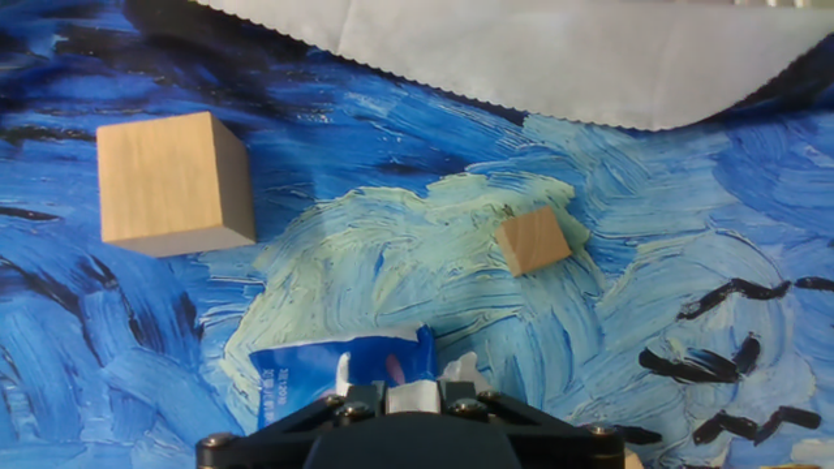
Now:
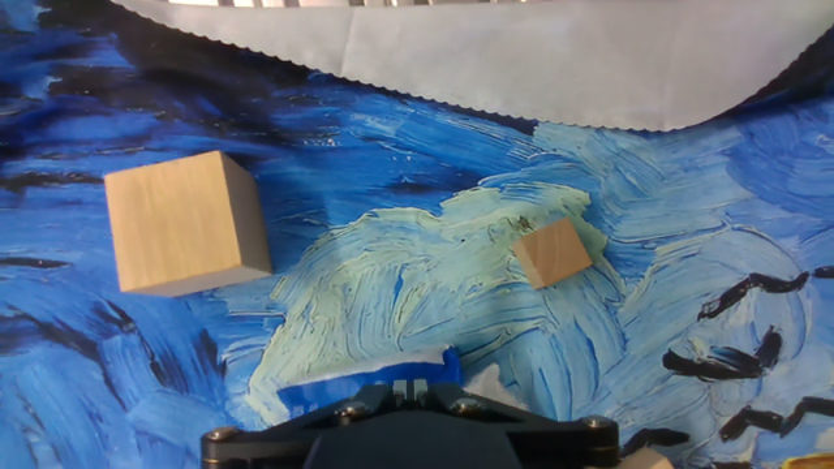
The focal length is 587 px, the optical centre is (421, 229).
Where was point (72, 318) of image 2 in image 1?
[57, 271]
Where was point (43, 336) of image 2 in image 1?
[27, 286]
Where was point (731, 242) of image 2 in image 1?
[714, 246]
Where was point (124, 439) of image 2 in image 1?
[97, 394]
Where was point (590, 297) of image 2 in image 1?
[569, 289]
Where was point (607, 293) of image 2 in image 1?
[587, 287]
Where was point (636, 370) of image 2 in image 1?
[611, 366]
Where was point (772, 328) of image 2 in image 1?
[750, 335]
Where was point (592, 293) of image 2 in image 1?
[571, 285]
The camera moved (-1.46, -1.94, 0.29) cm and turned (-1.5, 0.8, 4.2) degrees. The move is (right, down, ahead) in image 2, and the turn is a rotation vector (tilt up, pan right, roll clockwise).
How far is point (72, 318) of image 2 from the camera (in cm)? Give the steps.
Match in image 1: (57, 271)
Lens distortion: small
Corrected for the turn = (57, 271) rotated by (1.5, -0.8, -4.2) degrees = (50, 283)
Shift in y = 283 - 318 = -35 px
Pixels from centre = 283 - 229 = 54 px
Depth = (focal length * move down - pixels from centre * move ahead) / shift = (587 * (-1.94) - 54 * 0.29) / (-35) = (-1138.78 - 15.66) / (-35) = -1154.44 / (-35) = 33.0 cm
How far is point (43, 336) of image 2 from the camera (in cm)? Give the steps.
Match in image 1: (27, 286)
Lens distortion: small
Corrected for the turn = (27, 286) rotated by (1.5, -0.8, -4.2) degrees = (21, 300)
Shift in y = 300 - 336 = -36 px
Pixels from centre = 300 - 229 = 71 px
Depth = (focal length * move down - pixels from centre * move ahead) / shift = (587 * (-1.94) - 71 * 0.29) / (-36) = (-1138.78 - 20.59) / (-36) = -1159.37 / (-36) = 32.2 cm
